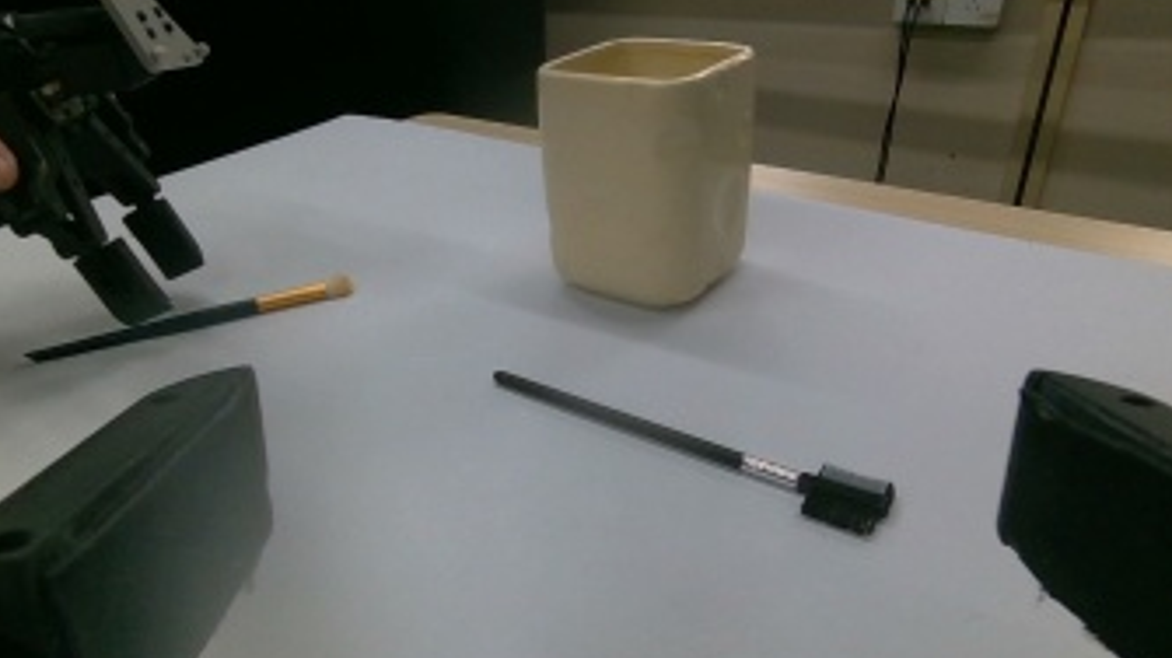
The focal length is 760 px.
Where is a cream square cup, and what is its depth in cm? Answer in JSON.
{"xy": [641, 96], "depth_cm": 31.1}
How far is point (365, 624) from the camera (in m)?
0.22
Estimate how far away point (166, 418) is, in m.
0.07
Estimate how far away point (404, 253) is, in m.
0.45
